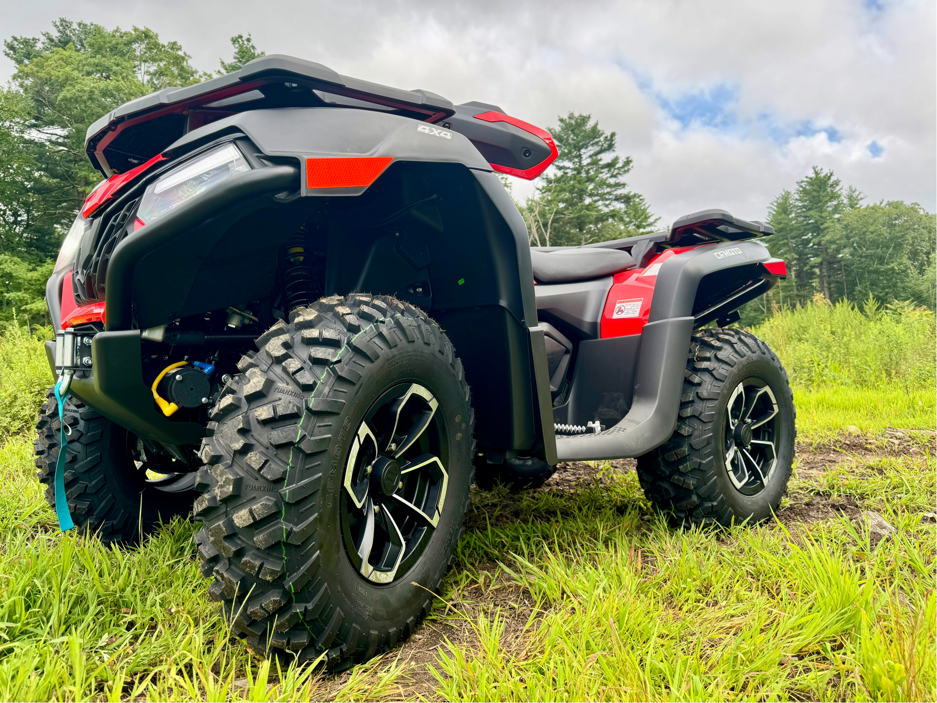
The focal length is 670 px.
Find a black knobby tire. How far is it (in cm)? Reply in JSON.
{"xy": [308, 480], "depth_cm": 114.0}
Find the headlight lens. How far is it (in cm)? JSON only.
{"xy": [190, 181], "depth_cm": 119.1}
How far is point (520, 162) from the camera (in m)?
1.716
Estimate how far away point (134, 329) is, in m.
1.243
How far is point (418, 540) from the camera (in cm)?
139.7
